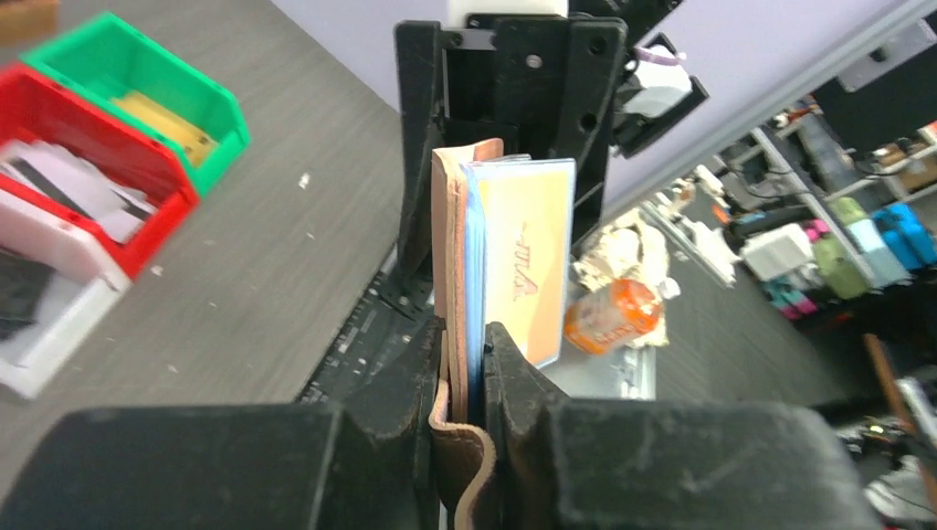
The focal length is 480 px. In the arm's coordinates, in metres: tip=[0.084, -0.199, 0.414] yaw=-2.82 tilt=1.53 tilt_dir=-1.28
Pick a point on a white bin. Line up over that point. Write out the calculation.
White bin: at (88, 284)
Going straight down, the gripper lands at: (187, 512)
Gap right in the picture ~ -0.141 m
Gap up in the picture ~ 0.167 m
Picture right, in the arm's axes = (cos(yaw), sin(yaw)) = (cos(-2.82), sin(-2.82)) = (-0.949, -0.316)
Picture up, in the arm's axes = (-sin(yaw), cos(yaw)) = (0.316, -0.949)
Move = gap right * picture right + gap up * picture up = -0.141 * (-0.949, -0.316) + 0.167 * (0.316, -0.949) = (0.187, -0.114) m
New position = tip + move = (0.084, -0.199) + (0.187, -0.114) = (0.271, -0.313) m
Distance to move = sqrt(0.187**2 + (-0.114)**2) = 0.219 m
Lined up to begin with (within 0.02 m)? 0.219 >= 0.02, so no
